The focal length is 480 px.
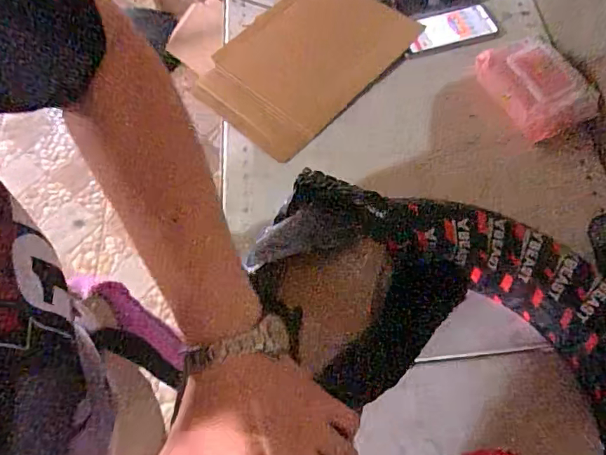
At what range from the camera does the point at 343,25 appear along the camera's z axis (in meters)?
0.842

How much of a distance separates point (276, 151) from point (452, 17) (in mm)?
379

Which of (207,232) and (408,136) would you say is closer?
(207,232)

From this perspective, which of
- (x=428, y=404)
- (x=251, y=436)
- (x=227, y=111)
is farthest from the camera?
(x=227, y=111)

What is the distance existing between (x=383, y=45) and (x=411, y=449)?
0.642 meters

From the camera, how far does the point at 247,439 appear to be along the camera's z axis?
297 mm

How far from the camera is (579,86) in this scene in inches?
25.37

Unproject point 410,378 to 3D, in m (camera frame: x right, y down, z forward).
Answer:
(0.122, 0.169, 0.539)

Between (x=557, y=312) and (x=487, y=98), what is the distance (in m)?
0.340

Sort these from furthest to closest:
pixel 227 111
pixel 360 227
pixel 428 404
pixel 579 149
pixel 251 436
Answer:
pixel 227 111 > pixel 579 149 > pixel 428 404 > pixel 360 227 > pixel 251 436

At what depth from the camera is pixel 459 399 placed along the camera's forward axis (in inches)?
20.98

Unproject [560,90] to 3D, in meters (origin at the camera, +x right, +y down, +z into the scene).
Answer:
(0.367, -0.195, 0.655)

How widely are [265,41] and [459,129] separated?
377 mm

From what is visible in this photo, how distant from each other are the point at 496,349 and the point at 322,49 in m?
0.592

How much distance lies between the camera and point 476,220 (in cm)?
50.2

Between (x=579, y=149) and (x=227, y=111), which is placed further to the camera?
(x=227, y=111)

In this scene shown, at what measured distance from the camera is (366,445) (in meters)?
0.520

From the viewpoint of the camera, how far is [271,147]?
72.2cm

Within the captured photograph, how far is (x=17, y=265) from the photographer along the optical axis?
235 mm

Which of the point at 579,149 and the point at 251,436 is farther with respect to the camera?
the point at 579,149

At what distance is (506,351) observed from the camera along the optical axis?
0.546 metres

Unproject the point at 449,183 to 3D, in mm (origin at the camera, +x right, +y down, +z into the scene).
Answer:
(211, -63, 680)

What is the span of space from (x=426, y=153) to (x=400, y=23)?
26.8 centimetres
